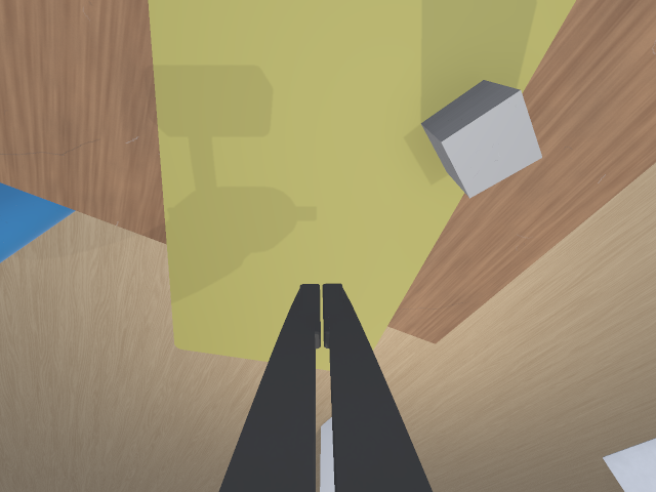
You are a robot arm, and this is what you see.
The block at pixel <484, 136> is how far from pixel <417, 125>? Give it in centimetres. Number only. 5.6
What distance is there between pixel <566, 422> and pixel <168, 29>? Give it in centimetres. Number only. 267.6
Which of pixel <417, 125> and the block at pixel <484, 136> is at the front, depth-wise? block at pixel <484, 136>
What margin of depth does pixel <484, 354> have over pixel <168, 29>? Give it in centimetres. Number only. 125.4
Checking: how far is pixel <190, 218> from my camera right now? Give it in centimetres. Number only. 26.7
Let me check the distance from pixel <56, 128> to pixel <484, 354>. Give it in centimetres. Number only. 168.3
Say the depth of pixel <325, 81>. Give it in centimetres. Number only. 20.3
